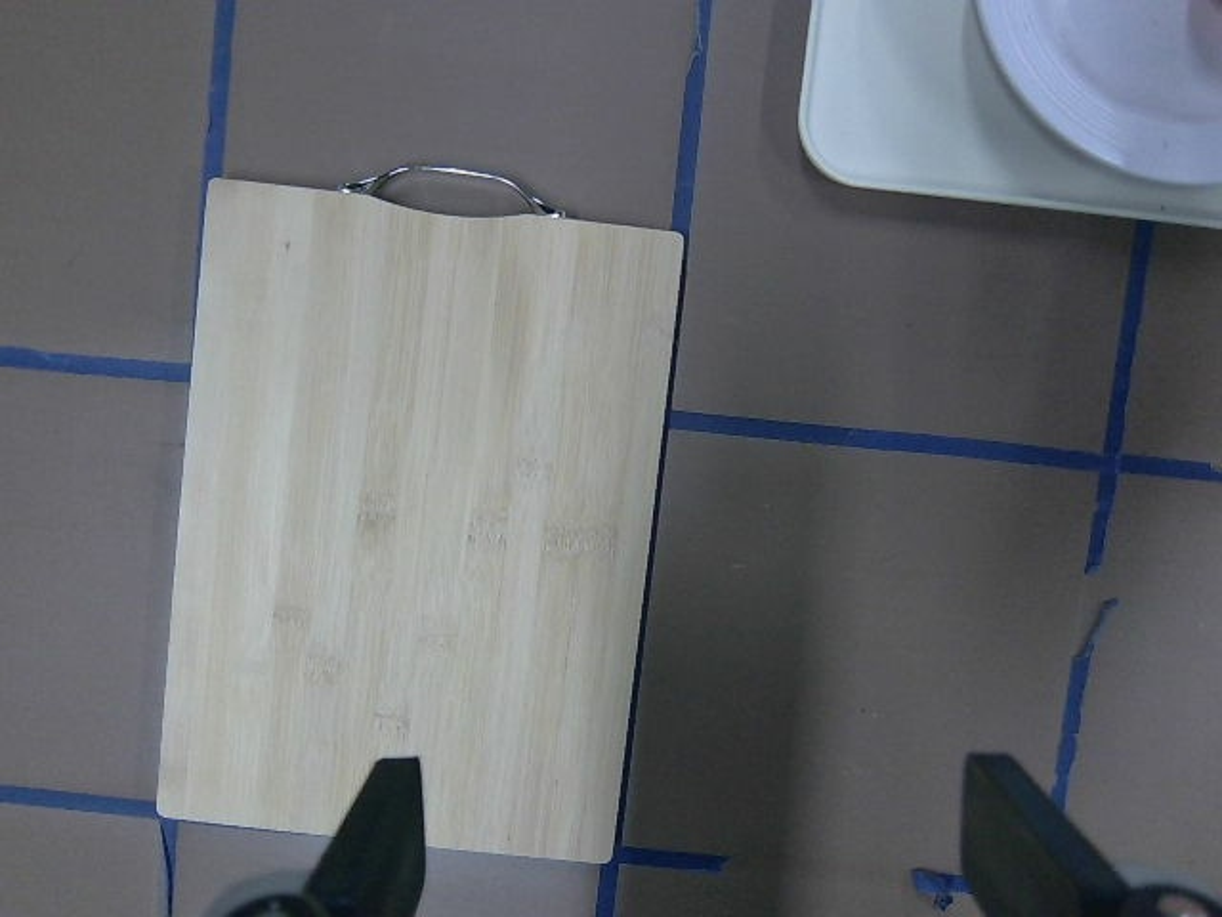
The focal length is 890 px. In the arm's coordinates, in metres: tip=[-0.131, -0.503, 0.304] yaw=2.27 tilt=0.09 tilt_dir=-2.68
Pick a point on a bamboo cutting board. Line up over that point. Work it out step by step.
Bamboo cutting board: pixel (430, 392)
Where the gripper would land: (633, 555)
Offset right in the image: about -0.103 m
Offset up in the image: about 0.086 m
Image right, in the arm's axes = (cos(yaw), sin(yaw)) = (cos(2.27), sin(2.27)) = (-0.644, 0.765)
Image up, in the arm's axes = (-sin(yaw), cos(yaw)) = (-0.765, -0.644)
Move = offset right * image right + offset up * image up = -0.103 * (-0.644, 0.765) + 0.086 * (-0.765, -0.644) = (0.001, -0.134) m
Goal = tip + move = (-0.131, -0.503) + (0.001, -0.134) = (-0.130, -0.637) m
Length of the move = sqrt(0.001^2 + (-0.134)^2) = 0.134 m
Lined up to begin with (within 0.02 m)? 0.134 >= 0.02, so no
